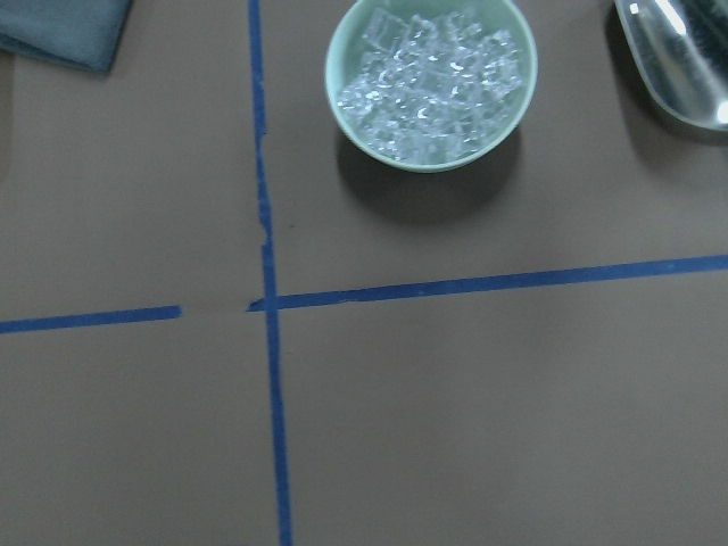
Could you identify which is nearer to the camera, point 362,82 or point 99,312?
point 362,82

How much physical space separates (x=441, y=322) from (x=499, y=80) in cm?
17.1

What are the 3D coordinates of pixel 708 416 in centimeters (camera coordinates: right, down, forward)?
(22.6, 9.6, 34.6)

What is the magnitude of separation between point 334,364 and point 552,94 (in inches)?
9.95

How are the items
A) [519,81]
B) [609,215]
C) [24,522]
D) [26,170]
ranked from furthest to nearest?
[26,170]
[24,522]
[609,215]
[519,81]

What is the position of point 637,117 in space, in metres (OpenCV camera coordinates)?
(0.193, -0.109, 0.373)

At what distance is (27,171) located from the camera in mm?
438

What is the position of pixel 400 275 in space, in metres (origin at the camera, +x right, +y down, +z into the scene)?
(0.026, 0.003, 0.385)

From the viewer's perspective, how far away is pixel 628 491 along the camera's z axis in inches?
13.70

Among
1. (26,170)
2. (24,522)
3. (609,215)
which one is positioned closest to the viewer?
(609,215)

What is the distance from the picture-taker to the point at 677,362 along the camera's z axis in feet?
1.16

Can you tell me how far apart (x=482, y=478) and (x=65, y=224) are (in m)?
0.38

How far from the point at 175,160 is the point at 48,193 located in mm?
113

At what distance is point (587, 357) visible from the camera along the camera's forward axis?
361 millimetres

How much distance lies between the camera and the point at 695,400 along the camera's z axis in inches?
13.71

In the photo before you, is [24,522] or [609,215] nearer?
[609,215]

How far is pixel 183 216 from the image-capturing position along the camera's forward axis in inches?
16.29

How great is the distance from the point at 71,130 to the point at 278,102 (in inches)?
7.02

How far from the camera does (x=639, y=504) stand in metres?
0.35

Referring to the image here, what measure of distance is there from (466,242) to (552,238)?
0.06 metres

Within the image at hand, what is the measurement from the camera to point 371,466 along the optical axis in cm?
37.3

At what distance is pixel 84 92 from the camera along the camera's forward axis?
43.8 centimetres

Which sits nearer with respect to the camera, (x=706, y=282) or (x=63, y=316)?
(x=706, y=282)
